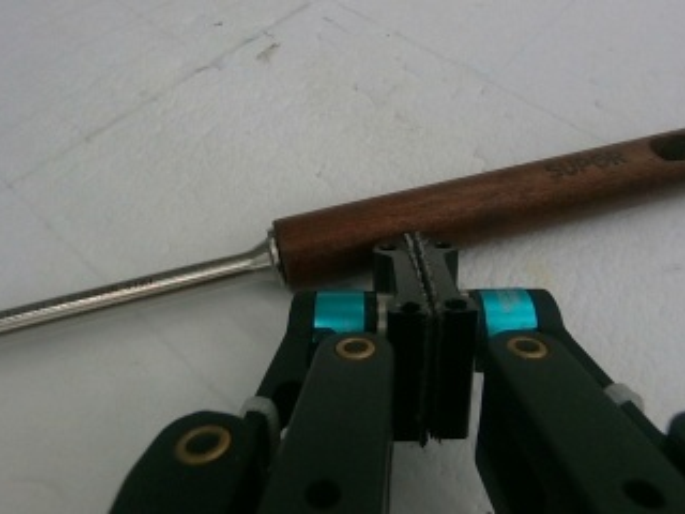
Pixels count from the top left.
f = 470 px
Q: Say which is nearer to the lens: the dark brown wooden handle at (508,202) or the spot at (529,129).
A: dark brown wooden handle at (508,202)
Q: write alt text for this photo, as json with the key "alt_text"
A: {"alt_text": "a robot gripper with its jaws closed in front of a utensil lying on a white surface"}
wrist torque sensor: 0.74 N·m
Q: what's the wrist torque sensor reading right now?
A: the wrist torque sensor reads 0.74 N·m.
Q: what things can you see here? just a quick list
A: a black gripper, a utensil with a wooden handle and metal shaft, a white surface
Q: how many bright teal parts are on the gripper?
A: two teal parts
